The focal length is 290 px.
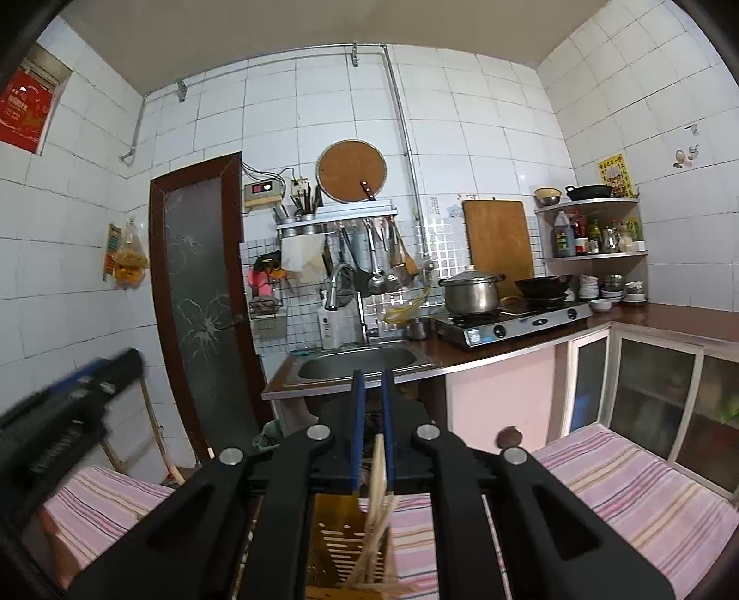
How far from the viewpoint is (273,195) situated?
133.8 cm

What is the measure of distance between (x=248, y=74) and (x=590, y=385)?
266.9 cm

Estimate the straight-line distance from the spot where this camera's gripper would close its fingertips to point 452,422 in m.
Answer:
0.96

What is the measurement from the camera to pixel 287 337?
1425 mm

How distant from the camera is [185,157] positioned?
1.29m

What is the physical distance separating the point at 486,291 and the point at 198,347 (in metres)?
1.51

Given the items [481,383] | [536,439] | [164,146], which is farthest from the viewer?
[164,146]

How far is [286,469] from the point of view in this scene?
2.31 inches

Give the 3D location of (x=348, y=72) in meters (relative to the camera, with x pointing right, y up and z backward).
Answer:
(-0.138, 1.459, -1.359)

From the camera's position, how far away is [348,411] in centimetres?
8.8

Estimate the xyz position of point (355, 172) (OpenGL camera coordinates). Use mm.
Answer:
(-78, 688, -1390)

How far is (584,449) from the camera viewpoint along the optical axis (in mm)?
315

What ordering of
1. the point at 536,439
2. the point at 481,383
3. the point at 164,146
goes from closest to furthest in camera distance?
the point at 481,383 < the point at 536,439 < the point at 164,146

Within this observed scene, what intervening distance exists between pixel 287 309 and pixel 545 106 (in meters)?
2.41

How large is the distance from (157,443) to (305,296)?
4.668 ft

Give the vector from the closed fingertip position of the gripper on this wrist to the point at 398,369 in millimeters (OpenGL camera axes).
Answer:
(93, -189, -823)

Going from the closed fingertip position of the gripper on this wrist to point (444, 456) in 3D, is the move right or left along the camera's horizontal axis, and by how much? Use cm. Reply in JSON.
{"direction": "right", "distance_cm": 1.8}

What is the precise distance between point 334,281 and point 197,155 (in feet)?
3.84

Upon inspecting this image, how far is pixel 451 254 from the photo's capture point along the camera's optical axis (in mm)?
1477

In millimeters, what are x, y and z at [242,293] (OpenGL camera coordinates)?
(-677, 51, -1396)

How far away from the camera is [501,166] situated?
4.936 feet

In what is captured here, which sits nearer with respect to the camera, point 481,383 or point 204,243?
point 481,383

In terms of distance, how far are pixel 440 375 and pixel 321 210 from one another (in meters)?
0.96

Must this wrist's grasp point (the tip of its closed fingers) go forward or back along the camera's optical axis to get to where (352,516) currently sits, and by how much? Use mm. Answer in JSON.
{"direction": "forward", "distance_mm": 56}

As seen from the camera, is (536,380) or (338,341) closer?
(536,380)

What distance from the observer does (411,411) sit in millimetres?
88
